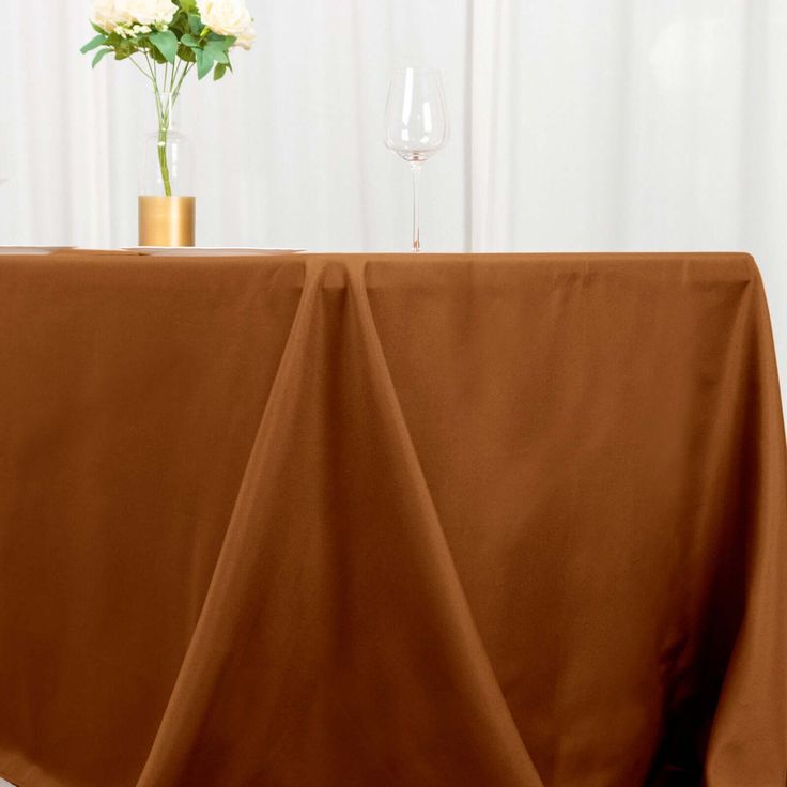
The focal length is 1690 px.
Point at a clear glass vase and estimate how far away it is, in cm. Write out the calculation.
Pixel: (167, 181)
Endpoints: (166, 245), (167, 93)
Span in pixels = √((167 - 166)² + (245 - 93)²) = 152 px
Real span ≈ 21.1 cm
Distance = focal length × real span / span in pixels = 1690 × 21.1 / 152 = 234.6 cm
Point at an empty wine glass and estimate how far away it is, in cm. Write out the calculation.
Pixel: (415, 126)
Endpoints: (415, 68), (415, 250)
Span in pixels = 250 - 68 = 182 px
Real span ≈ 23.9 cm
Distance = focal length × real span / span in pixels = 1690 × 23.9 / 182 = 221.9 cm
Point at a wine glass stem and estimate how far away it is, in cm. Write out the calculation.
Pixel: (416, 206)
Endpoints: (415, 161), (416, 251)
Span in pixels = √((416 - 415)² + (251 - 161)²) = 90 px
Real span ≈ 11.9 cm
Distance = focal length × real span / span in pixels = 1690 × 11.9 / 90 = 223.5 cm
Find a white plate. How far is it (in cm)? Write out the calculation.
Pixel: (203, 250)
Endpoints: (124, 250), (304, 250)
Span in pixels = 304 - 124 = 180 px
Real span ≈ 22.2 cm
Distance = focal length × real span / span in pixels = 1690 × 22.2 / 180 = 208.4 cm
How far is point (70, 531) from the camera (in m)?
1.997
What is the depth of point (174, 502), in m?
1.931
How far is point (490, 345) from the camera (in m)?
1.893
